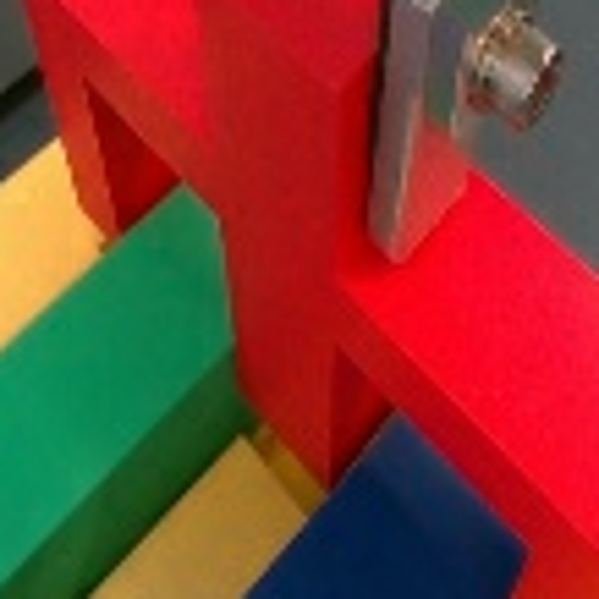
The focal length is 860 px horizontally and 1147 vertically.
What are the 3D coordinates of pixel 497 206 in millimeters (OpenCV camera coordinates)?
(34, -12, 149)

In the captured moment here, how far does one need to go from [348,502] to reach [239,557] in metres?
0.038

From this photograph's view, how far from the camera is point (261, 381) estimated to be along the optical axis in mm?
194

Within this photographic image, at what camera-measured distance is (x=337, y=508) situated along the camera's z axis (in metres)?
0.178

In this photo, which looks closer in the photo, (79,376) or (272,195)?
(272,195)

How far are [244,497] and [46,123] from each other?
0.184 m

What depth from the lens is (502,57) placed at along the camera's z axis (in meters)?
0.108

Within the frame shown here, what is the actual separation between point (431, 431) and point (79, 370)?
3.47 inches

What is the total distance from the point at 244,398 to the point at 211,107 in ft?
0.271

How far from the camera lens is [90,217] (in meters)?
0.234

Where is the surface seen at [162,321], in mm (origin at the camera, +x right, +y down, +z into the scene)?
(-32, 4, 201)

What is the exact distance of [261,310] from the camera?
0.564ft

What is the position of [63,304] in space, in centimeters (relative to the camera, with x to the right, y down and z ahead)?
(-5.6, 0.1, 20.3)

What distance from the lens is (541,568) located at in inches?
5.49

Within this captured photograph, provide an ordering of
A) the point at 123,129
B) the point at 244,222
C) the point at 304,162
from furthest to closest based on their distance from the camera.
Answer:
the point at 123,129 → the point at 244,222 → the point at 304,162

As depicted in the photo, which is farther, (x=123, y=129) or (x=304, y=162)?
(x=123, y=129)

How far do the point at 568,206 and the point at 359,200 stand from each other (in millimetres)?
209

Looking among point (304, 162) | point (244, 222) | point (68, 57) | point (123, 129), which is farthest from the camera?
point (123, 129)

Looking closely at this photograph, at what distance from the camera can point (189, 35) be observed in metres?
0.167

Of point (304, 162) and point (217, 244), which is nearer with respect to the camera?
point (304, 162)

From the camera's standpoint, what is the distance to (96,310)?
20.2 cm

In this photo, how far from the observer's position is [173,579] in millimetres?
202
